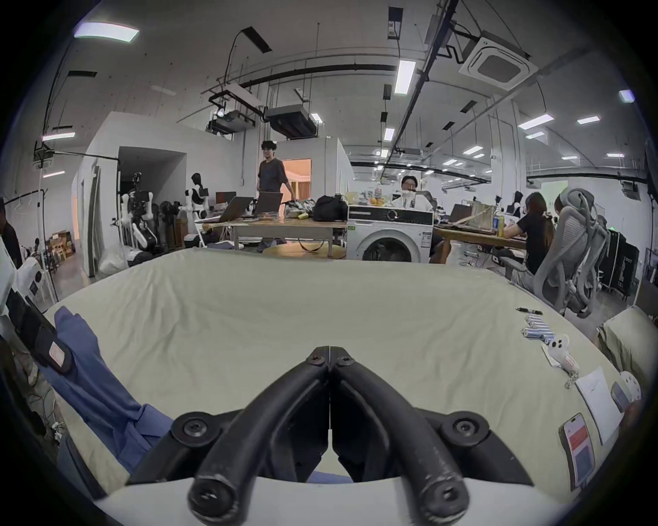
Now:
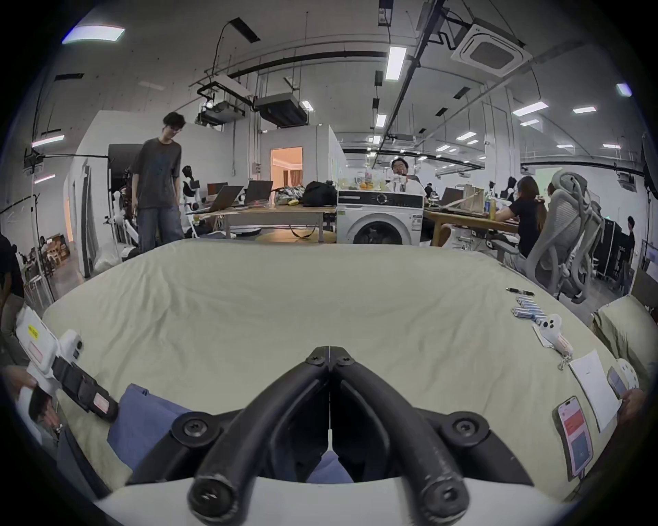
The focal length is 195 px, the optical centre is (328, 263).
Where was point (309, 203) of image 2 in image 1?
[319, 217]
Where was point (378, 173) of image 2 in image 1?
[387, 188]
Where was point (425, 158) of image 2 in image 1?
[431, 172]
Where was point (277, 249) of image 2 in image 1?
[286, 263]
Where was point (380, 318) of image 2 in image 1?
[396, 341]
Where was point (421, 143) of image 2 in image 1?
[428, 157]
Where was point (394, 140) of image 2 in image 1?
[402, 154]
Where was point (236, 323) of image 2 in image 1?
[250, 343]
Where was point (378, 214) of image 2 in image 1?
[388, 231]
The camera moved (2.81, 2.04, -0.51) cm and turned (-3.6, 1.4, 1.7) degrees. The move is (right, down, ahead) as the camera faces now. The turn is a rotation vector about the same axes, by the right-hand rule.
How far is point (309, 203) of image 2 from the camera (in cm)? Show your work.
Match in image 1: (319, 217)
Lens distortion: small
Without the rotation = (319, 217) rotated by (3.6, -1.4, -1.7) degrees = (312, 204)
Disparity in x = 312 - 309 = 3 px, too small to triangulate
Depth: about 120.3 cm
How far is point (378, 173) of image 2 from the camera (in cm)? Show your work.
Match in image 1: (387, 188)
Lens distortion: too large to triangulate
Depth: about 136.3 cm
